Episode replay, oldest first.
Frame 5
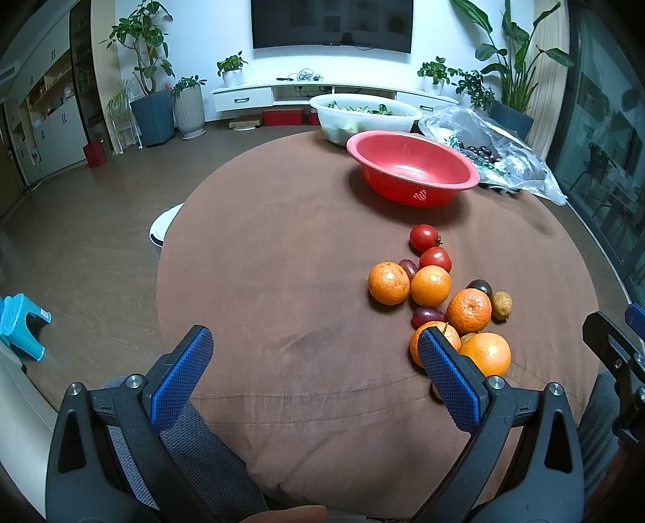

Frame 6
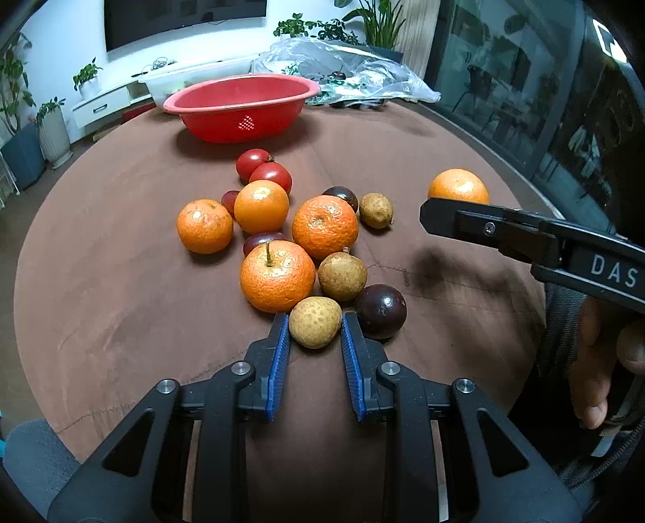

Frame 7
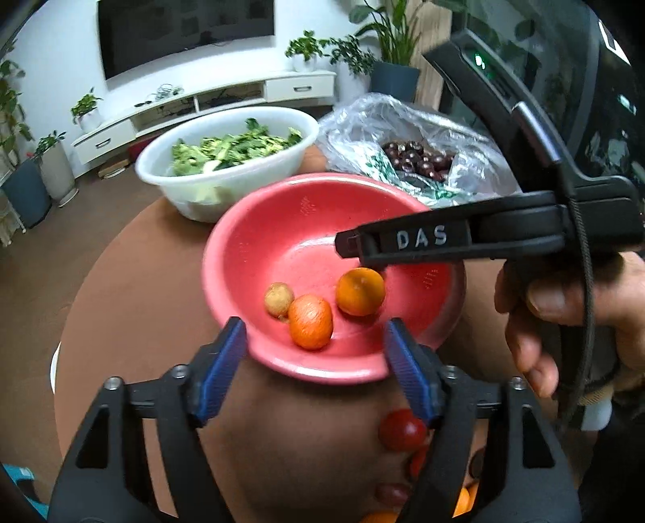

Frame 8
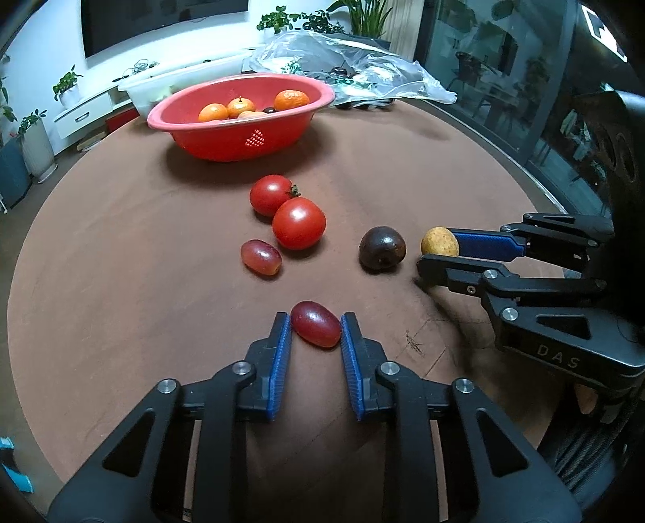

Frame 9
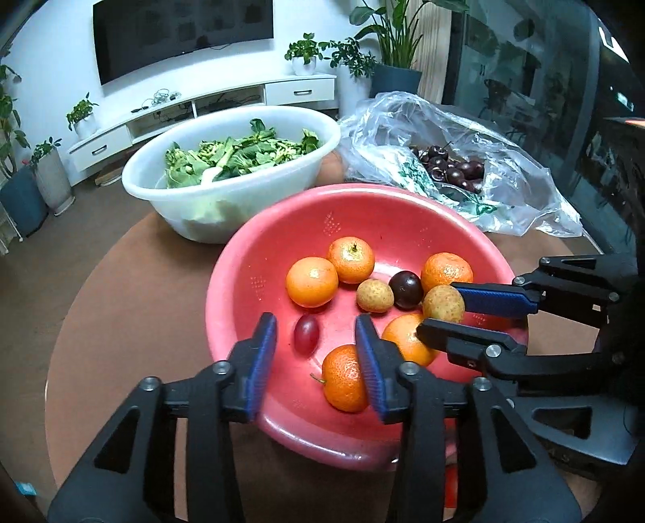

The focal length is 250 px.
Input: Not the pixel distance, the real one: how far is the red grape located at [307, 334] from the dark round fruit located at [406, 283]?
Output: 9.0 centimetres
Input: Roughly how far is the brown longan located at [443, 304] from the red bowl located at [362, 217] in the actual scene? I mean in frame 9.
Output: 11.1 centimetres
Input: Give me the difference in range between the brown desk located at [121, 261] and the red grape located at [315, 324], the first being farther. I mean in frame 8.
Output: 3.0 centimetres
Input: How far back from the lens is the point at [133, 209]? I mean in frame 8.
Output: 20.1 centimetres
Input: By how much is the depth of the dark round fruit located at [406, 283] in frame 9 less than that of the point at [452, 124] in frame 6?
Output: 196.3 centimetres
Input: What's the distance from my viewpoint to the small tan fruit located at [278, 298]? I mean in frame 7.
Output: 21.1 centimetres
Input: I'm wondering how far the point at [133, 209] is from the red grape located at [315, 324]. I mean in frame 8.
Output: 21.6 centimetres
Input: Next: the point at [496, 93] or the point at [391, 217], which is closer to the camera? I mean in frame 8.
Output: The point at [391, 217]
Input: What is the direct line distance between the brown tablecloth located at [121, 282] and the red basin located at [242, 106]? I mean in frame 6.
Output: 19.9 centimetres
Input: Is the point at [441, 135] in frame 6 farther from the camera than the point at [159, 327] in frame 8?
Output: Yes
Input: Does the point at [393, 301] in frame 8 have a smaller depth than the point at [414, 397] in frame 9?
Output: No
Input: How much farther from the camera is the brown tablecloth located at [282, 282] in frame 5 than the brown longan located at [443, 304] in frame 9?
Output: 11.6 centimetres
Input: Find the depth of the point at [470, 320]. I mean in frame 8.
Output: 15.0 centimetres
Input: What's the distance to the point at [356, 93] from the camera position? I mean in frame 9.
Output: 179.4 centimetres
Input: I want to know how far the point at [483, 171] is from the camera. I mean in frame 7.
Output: 29.8 centimetres
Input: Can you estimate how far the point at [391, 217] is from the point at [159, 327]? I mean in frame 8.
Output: 20.2 centimetres
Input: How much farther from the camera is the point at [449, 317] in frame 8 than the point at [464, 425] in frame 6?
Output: 10.3 centimetres
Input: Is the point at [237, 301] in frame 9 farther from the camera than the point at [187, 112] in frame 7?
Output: No
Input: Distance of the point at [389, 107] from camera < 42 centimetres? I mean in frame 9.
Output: Yes
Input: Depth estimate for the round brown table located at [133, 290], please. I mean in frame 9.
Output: 21.8 centimetres
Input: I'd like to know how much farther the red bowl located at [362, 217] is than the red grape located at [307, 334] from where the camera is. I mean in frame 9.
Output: 5.2 centimetres
